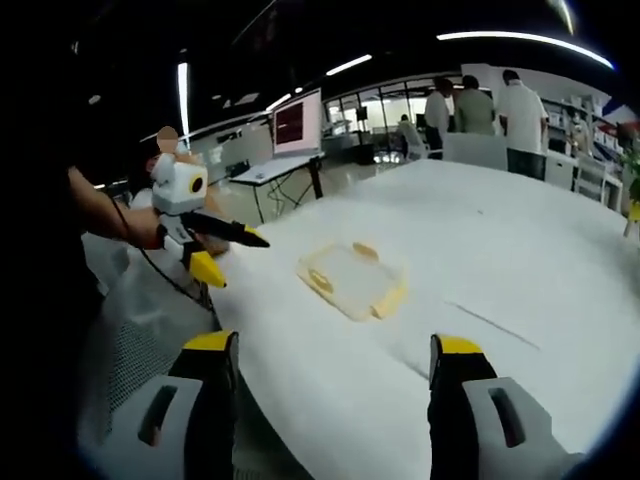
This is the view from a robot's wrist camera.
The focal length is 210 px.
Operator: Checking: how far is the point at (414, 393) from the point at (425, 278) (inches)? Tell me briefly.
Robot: Close to 7.2 inches.
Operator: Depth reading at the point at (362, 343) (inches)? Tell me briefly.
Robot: Maybe 9.2 inches.
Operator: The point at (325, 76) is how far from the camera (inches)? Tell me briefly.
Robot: Estimated at 156.5 inches.
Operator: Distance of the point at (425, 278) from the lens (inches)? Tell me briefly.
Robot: It's about 11.9 inches away.
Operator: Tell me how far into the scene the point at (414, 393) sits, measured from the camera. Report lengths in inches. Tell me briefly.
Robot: 6.4 inches or so.
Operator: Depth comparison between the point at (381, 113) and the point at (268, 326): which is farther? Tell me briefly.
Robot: I think the point at (381, 113).
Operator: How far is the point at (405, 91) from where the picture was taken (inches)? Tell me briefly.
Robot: 147.4 inches or so.
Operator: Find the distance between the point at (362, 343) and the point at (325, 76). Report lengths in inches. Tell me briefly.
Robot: Close to 221.2 inches.
